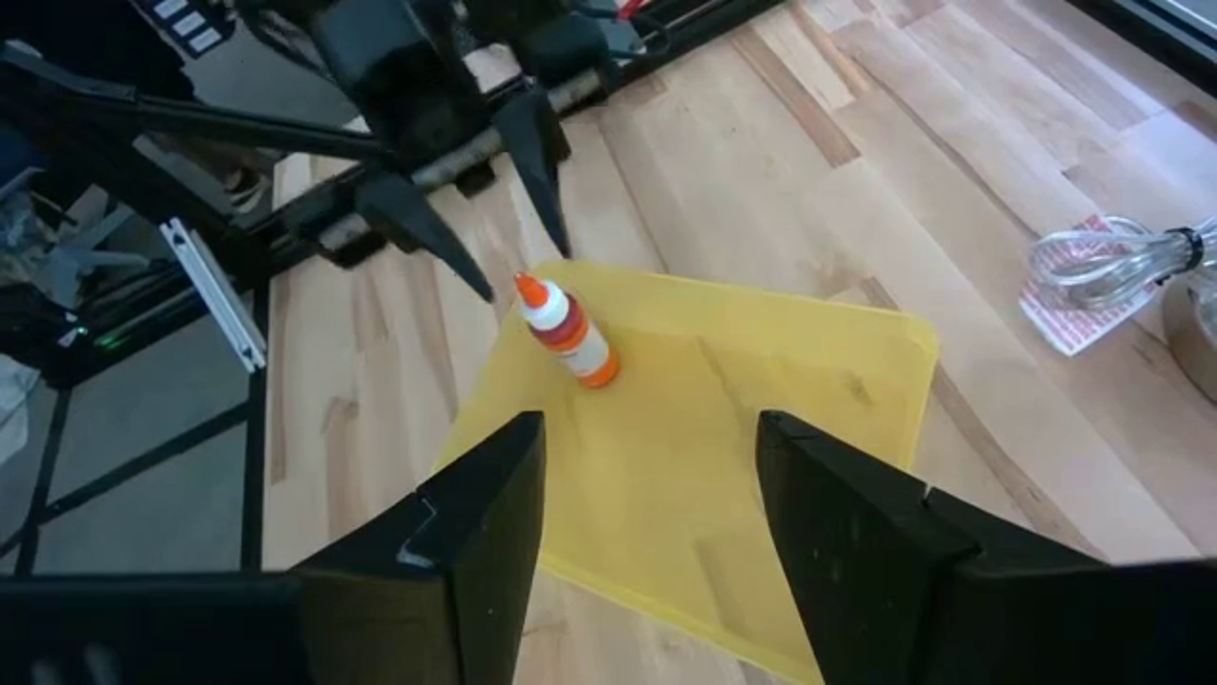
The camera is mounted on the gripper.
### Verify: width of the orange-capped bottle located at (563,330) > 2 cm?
yes

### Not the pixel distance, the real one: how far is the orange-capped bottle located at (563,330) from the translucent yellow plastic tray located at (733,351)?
12.0 cm

